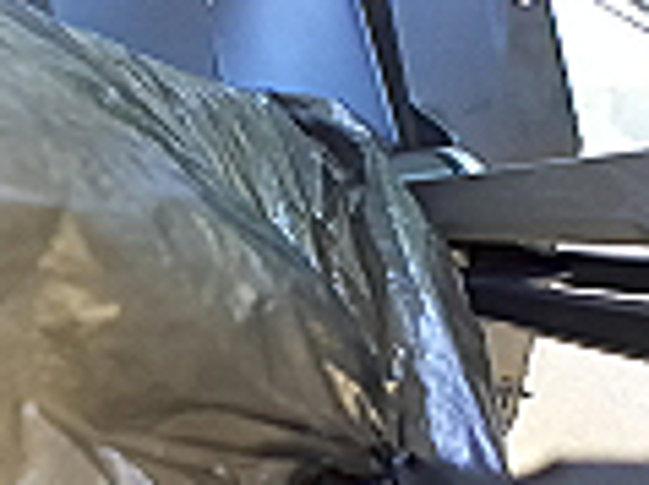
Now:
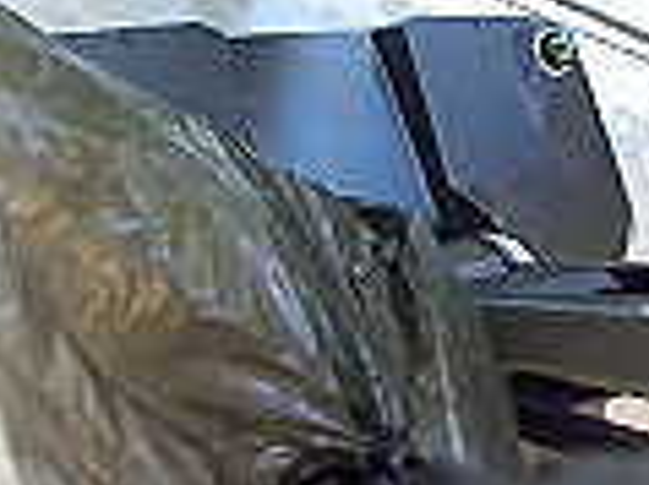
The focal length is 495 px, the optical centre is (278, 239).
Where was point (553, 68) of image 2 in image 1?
out of view
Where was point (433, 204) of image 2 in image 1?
[393, 123]
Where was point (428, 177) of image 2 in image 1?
[390, 93]
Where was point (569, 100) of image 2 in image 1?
[534, 28]
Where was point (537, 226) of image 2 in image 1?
[491, 151]
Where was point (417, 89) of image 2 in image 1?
[385, 3]
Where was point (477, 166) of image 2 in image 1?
[438, 86]
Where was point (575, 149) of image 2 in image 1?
[534, 79]
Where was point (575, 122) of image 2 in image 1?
[536, 50]
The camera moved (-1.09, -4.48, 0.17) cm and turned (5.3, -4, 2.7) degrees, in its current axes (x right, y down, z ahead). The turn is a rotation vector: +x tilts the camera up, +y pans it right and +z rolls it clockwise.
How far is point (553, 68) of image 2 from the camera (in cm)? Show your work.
In image 1: out of view, so can't triangulate
Depth by eye ≈ 56.7 cm
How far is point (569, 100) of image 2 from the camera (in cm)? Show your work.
In image 1: (534, 28)
Lens distortion: small
Corrected for the turn = (534, 28) rotated by (-5.3, 4, -2.7) degrees = (560, 61)
Shift in y = 61 − 100 = -39 px
Pixels from centre = 61 − 239 = -178 px
Depth = (focal length × move down − pixels from centre × move ahead) / shift = (495 × (-4.48) − (-178) × 0.17) / (-39) = (-2217.6 − (-30.26)) / (-39) = -2187.34 / (-39) = 56.1 cm
